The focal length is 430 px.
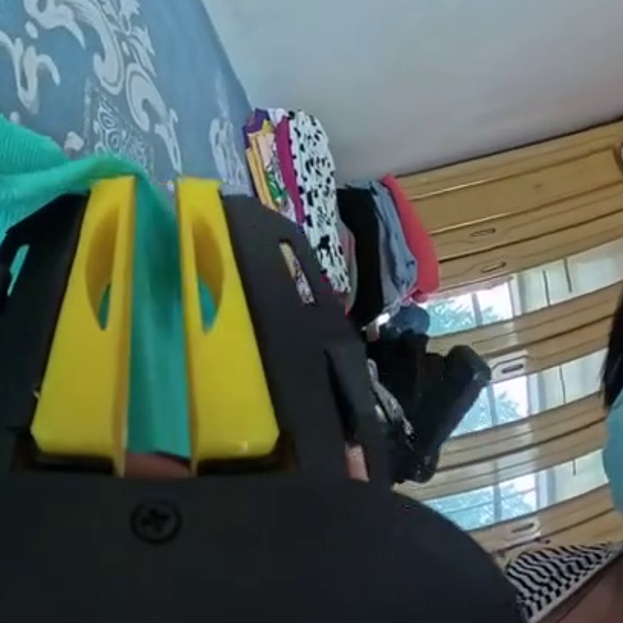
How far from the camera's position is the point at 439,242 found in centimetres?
242.7

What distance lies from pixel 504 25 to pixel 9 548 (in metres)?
1.867

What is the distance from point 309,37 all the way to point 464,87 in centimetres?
87.8

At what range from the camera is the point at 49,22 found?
253 millimetres

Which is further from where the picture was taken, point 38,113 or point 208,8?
point 208,8

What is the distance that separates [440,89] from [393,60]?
0.375m

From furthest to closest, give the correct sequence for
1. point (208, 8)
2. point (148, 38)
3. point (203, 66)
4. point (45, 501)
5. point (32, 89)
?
point (208, 8) > point (203, 66) > point (148, 38) > point (32, 89) > point (45, 501)

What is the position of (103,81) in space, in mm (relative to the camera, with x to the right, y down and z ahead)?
(-200, -228, 350)

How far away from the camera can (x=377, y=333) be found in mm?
1883

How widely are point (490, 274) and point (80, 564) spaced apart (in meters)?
2.555

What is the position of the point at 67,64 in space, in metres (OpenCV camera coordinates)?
(-0.201, -0.210, 0.283)

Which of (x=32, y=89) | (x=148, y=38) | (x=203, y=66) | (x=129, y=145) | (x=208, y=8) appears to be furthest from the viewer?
(x=208, y=8)

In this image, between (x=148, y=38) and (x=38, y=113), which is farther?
(x=148, y=38)

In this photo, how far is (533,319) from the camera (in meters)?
2.380

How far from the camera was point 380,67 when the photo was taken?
4.847 ft

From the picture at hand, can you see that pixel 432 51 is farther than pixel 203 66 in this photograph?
Yes

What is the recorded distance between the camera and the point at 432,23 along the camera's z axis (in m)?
1.286

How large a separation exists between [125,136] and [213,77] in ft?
1.952

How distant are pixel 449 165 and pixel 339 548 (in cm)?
273.1

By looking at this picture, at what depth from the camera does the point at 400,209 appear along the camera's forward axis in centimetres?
188.9

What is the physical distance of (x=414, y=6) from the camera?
1185 mm

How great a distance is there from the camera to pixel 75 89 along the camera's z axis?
11.68 inches

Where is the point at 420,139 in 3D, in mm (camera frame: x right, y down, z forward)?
(613, -847, 2165)
